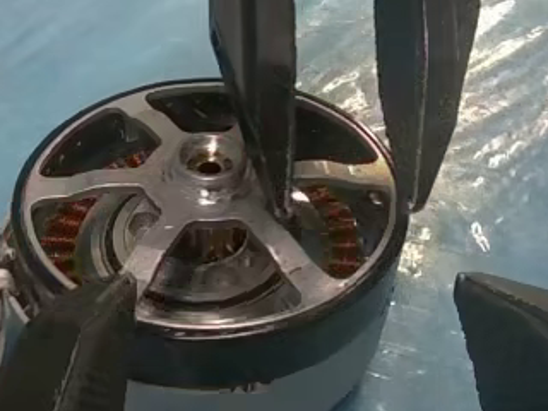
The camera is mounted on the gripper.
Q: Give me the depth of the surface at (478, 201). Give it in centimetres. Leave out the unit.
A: 22.9
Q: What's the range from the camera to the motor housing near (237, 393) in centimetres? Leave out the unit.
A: 13.4
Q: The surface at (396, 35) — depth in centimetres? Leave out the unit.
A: 15.2
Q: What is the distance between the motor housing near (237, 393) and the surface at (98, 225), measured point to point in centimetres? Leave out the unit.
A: 4.9
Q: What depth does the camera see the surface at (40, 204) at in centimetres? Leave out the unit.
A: 14.6
